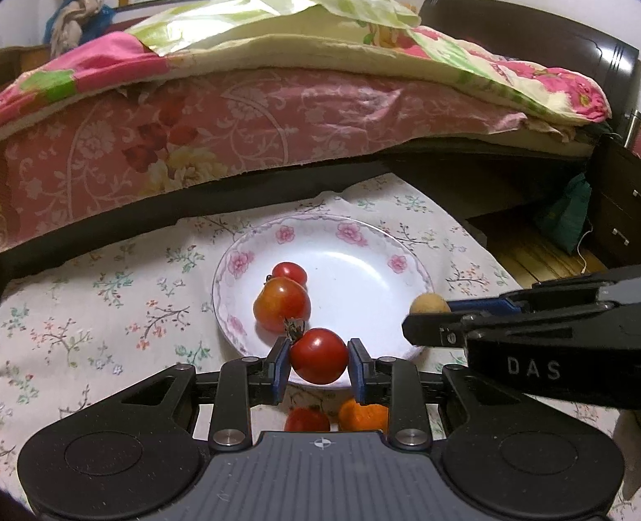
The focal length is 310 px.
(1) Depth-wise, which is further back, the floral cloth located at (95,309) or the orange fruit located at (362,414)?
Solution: The floral cloth.
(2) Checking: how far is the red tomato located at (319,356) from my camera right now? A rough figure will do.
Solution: About 0.13 m.
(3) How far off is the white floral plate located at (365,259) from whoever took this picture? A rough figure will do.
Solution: About 0.31 m.
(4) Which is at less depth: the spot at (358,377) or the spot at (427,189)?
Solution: The spot at (358,377).
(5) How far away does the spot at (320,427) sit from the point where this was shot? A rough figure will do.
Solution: About 0.17 m.
